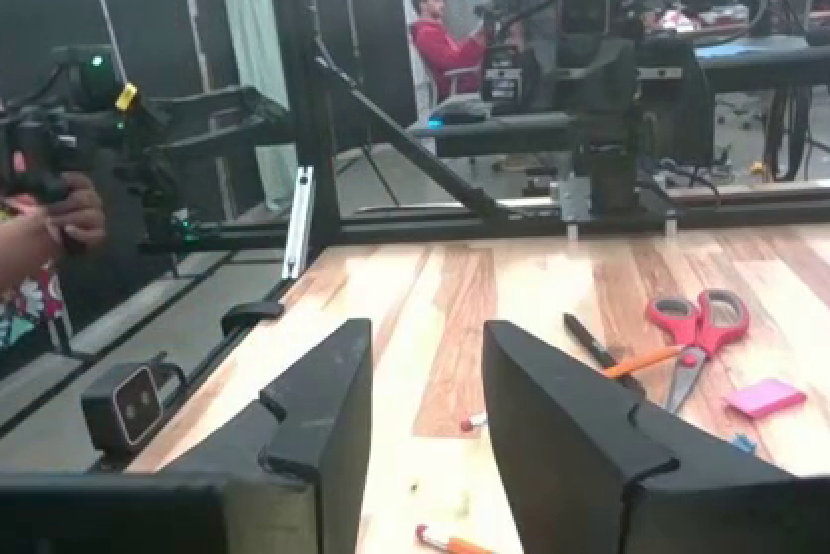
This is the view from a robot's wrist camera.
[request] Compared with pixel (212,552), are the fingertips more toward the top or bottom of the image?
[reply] top
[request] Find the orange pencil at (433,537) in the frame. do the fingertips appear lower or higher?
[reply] higher
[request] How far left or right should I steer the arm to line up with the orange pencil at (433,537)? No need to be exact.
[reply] right: 2 centimetres
